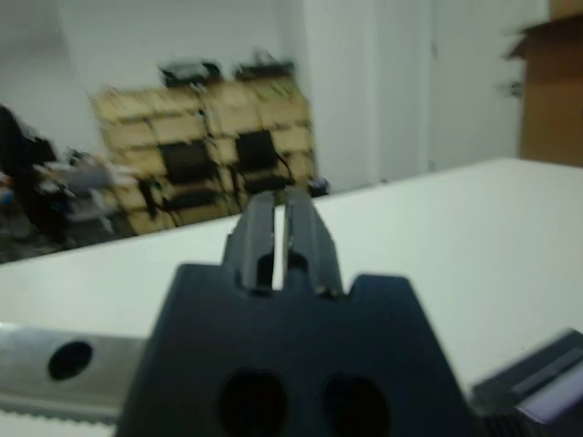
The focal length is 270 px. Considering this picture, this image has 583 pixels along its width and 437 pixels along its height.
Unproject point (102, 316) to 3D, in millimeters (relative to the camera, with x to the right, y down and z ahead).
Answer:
(-233, 128, 356)

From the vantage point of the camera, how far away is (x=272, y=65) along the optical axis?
7.829ft

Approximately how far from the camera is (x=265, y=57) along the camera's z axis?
2626 mm

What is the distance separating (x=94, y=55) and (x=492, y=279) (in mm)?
3350

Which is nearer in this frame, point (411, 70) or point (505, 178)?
point (505, 178)

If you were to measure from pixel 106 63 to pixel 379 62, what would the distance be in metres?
2.505

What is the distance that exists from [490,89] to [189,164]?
2341mm

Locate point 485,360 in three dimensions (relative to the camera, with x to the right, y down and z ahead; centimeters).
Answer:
(17.7, 11.9, 22.5)

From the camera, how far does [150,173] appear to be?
2.414 m

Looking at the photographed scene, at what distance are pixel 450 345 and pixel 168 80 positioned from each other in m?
2.657

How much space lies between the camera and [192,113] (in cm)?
240.6

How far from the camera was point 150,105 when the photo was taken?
2.343 m

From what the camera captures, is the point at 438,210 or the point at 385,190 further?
the point at 385,190

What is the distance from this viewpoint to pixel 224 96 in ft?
7.849

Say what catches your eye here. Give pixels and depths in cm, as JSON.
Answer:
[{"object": "lid", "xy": [536, 391], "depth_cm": 17.1}]

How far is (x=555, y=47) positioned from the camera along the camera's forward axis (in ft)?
3.680

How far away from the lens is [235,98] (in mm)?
2410
